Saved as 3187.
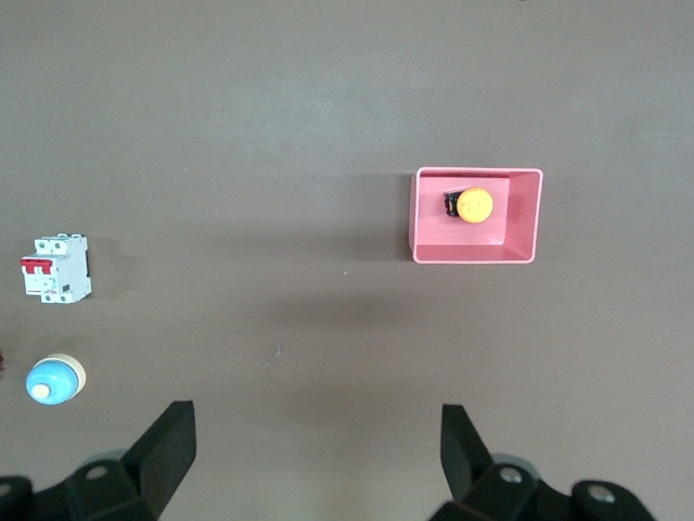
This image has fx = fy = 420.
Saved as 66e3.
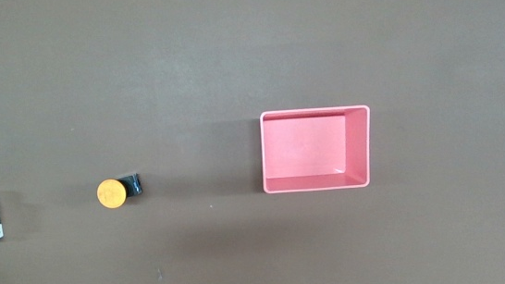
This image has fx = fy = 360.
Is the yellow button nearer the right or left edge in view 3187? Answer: right
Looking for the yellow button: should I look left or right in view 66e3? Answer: left
